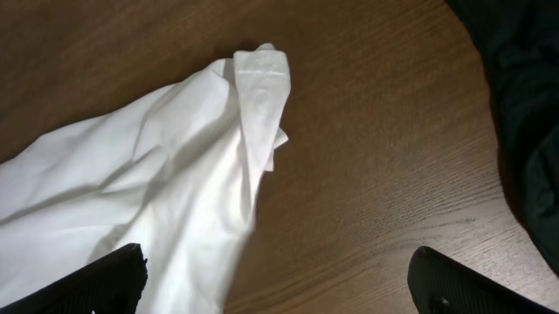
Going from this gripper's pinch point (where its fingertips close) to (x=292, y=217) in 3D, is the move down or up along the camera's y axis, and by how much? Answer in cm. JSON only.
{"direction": "down", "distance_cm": 2.5}

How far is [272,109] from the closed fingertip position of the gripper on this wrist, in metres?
0.156

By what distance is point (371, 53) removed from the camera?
0.267 metres

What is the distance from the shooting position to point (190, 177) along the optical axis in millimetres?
250

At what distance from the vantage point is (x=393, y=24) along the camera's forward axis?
10.43 inches

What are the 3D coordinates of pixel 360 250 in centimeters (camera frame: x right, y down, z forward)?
(7.9, 9.0, 26.9)

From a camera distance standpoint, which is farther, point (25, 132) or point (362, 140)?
point (25, 132)

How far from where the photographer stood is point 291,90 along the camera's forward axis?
0.273m

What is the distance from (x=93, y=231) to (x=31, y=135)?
12.6 centimetres

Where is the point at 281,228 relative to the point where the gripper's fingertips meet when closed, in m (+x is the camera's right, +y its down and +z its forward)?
(0.005, 0.036, 0.180)

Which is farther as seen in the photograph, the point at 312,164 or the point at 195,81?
the point at 312,164

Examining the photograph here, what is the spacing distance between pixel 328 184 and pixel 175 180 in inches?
5.58

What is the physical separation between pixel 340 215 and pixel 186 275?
158 millimetres

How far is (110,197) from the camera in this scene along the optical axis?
279mm

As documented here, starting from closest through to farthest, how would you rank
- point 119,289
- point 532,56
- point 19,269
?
point 119,289 < point 532,56 < point 19,269

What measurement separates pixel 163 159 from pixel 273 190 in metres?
0.112

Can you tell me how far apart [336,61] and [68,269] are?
33.9 centimetres

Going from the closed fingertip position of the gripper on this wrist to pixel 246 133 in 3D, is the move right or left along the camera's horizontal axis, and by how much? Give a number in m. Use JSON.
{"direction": "left", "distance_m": 0.024}

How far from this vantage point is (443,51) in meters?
0.262

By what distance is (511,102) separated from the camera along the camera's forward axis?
251mm

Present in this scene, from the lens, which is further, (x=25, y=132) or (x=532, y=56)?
(x=25, y=132)

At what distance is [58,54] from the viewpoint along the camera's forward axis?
0.293 m

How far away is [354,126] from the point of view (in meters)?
0.269

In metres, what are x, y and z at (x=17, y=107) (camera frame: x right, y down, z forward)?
(-0.274, -0.051, 0.297)

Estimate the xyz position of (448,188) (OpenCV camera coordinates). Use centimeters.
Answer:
(16.0, 3.1, 26.3)

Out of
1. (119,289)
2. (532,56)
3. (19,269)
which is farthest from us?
(19,269)

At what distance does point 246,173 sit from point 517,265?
0.865 feet
